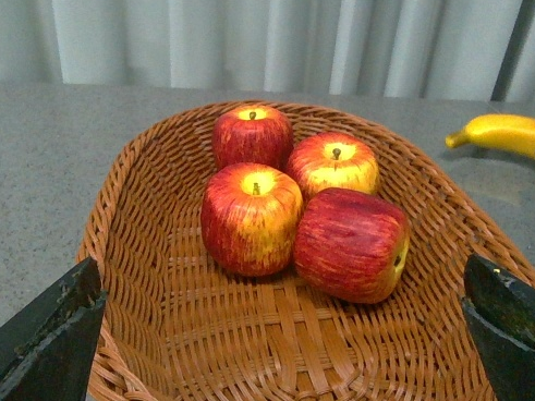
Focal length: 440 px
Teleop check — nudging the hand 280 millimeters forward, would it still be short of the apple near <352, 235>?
No.
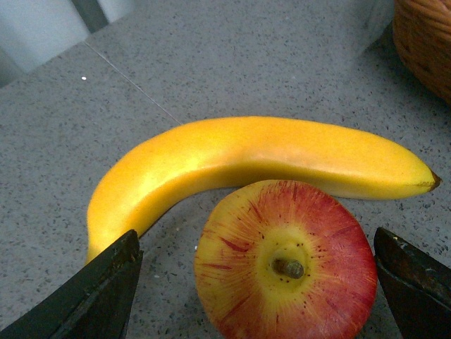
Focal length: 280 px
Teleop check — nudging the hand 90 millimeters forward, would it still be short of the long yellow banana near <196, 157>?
No.
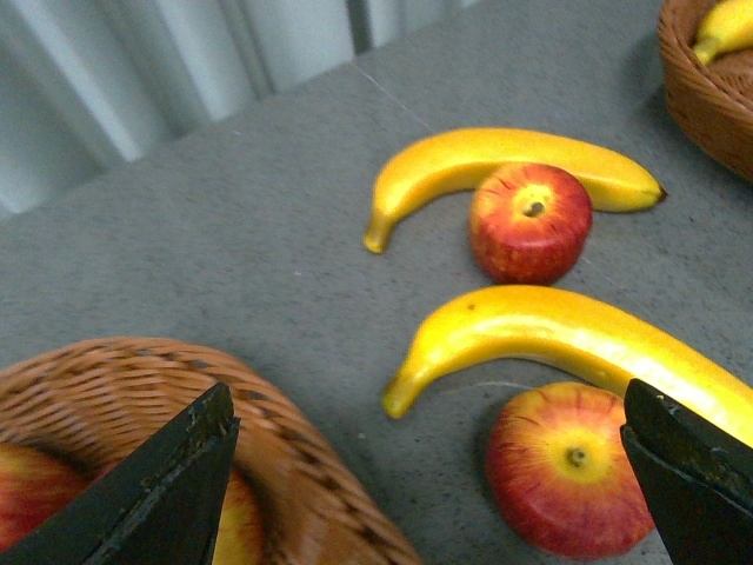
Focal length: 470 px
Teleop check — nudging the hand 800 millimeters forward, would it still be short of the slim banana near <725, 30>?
No.
